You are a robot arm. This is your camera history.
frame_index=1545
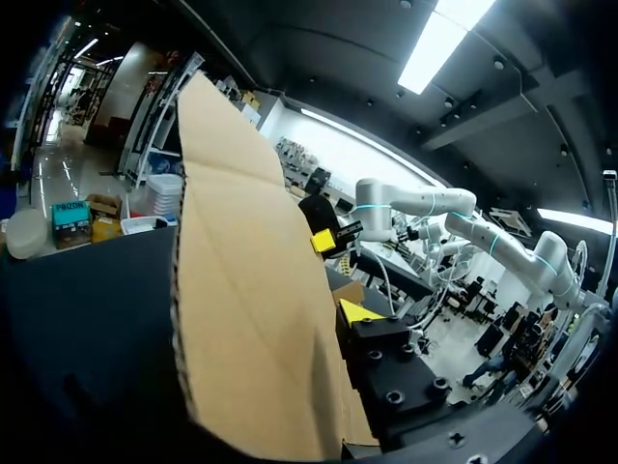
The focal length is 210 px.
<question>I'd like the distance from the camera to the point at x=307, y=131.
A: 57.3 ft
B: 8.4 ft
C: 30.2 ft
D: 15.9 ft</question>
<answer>D</answer>
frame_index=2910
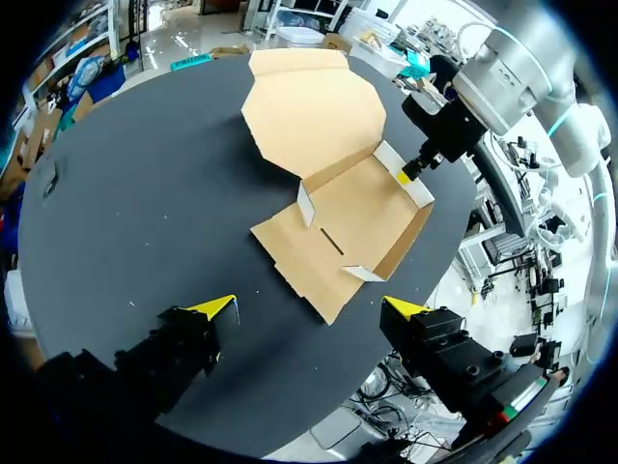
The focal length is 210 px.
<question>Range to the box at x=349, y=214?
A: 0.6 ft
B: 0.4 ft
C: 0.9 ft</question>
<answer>C</answer>
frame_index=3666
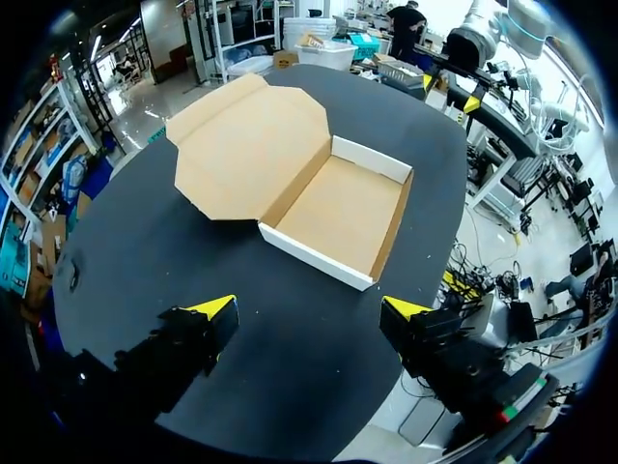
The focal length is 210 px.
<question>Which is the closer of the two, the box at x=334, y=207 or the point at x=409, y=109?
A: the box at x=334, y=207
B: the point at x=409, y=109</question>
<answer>A</answer>
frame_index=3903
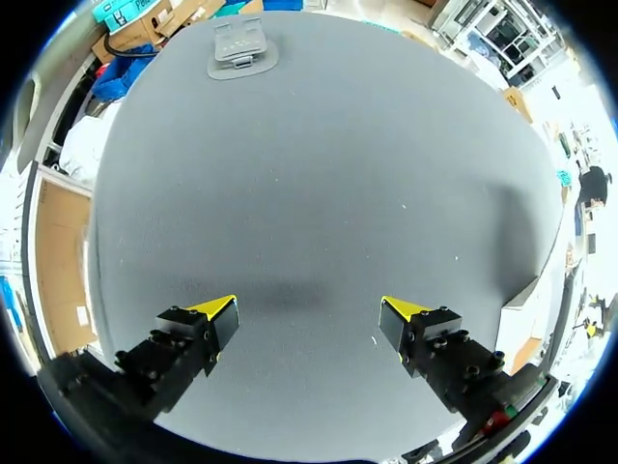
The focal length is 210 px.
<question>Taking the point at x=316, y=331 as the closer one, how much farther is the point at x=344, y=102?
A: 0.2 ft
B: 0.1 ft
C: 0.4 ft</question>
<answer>B</answer>
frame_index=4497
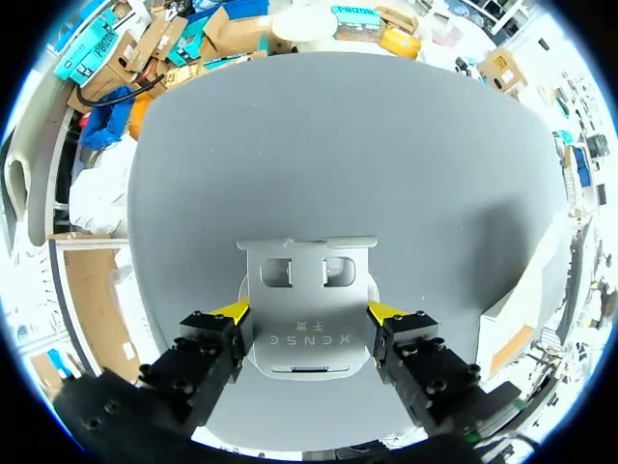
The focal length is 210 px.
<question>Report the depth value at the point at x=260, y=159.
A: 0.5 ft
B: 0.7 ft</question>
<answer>B</answer>
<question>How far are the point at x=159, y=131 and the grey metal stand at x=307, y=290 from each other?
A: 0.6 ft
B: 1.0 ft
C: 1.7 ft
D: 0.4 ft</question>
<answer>B</answer>
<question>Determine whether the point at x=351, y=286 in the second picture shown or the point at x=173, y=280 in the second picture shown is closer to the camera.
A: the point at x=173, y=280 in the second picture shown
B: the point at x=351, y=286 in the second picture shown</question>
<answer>A</answer>
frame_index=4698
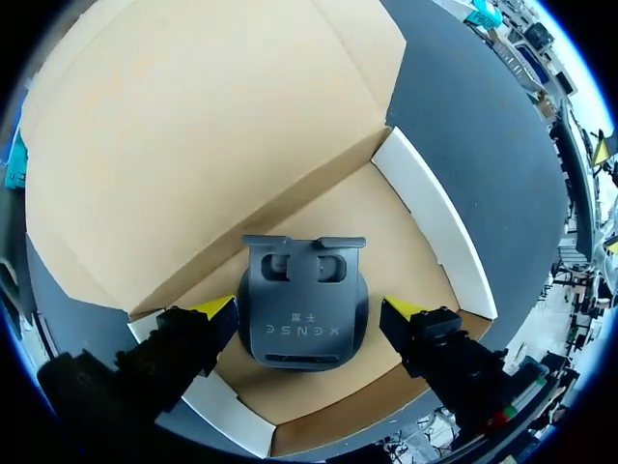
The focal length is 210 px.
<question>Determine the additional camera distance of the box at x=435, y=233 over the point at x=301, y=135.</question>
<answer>0.1 ft</answer>
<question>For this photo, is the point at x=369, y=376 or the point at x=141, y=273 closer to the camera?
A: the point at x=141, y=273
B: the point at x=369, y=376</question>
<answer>A</answer>
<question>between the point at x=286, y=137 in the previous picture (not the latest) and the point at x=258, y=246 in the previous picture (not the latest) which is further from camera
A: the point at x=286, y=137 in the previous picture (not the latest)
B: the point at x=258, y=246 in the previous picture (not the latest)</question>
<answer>A</answer>
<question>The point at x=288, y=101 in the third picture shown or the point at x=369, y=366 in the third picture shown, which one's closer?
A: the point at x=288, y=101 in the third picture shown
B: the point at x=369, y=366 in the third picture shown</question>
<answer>B</answer>
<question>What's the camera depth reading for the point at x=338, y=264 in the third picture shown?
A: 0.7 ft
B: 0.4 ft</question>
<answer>A</answer>
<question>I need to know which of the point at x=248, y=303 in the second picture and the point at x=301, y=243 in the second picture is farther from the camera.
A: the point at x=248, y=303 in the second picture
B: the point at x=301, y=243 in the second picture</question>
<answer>B</answer>
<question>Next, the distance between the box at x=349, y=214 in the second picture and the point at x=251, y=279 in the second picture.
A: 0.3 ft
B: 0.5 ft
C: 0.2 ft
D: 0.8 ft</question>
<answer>B</answer>
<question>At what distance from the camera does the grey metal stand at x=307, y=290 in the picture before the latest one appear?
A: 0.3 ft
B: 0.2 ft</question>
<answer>A</answer>
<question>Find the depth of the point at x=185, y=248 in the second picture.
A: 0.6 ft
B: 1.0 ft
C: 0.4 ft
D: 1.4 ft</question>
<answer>A</answer>
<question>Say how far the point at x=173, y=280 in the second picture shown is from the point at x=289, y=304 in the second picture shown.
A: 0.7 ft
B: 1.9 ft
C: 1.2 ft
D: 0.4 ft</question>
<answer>D</answer>
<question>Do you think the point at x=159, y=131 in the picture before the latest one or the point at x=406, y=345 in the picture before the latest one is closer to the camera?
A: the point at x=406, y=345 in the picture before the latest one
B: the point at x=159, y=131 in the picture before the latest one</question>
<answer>A</answer>
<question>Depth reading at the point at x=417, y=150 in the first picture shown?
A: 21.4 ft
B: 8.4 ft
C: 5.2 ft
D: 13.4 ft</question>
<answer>D</answer>
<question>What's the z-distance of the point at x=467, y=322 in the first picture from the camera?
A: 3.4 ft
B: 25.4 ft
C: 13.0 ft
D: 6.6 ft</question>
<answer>C</answer>
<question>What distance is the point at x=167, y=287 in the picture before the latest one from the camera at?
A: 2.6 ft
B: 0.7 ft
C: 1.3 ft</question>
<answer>B</answer>
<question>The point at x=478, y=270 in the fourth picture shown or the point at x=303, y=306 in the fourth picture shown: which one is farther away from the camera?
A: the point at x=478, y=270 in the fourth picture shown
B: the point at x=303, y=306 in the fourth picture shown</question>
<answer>A</answer>
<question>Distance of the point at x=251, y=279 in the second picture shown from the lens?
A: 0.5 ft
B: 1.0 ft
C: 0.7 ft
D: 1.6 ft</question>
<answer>C</answer>
